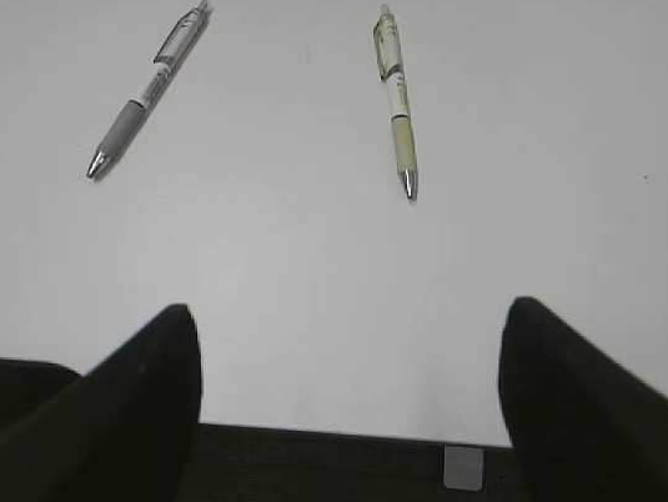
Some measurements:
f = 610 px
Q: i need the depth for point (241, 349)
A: 32.6 centimetres or so.
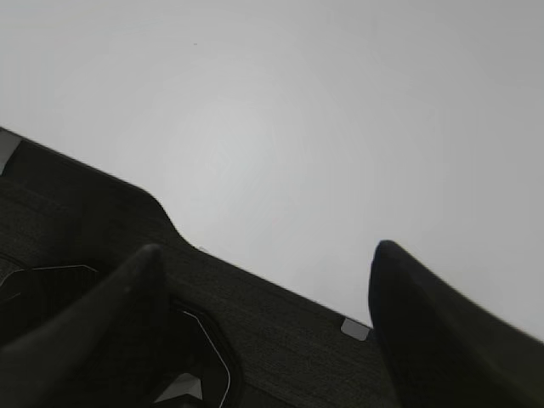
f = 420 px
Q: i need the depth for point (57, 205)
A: 101.9 centimetres or so.
